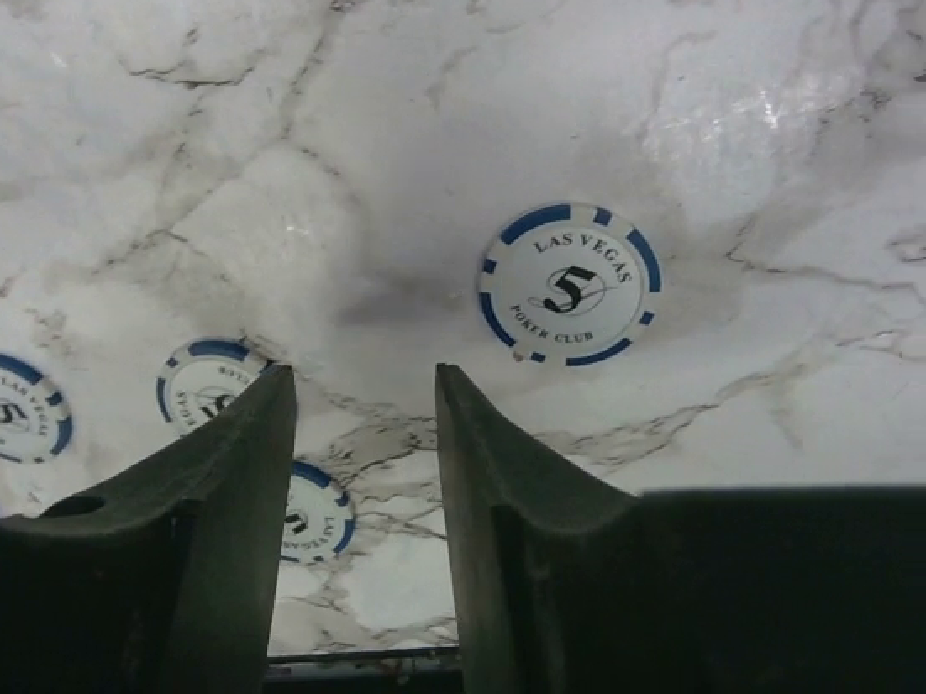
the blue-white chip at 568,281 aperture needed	1.6 inches
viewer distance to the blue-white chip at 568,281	6.0 inches
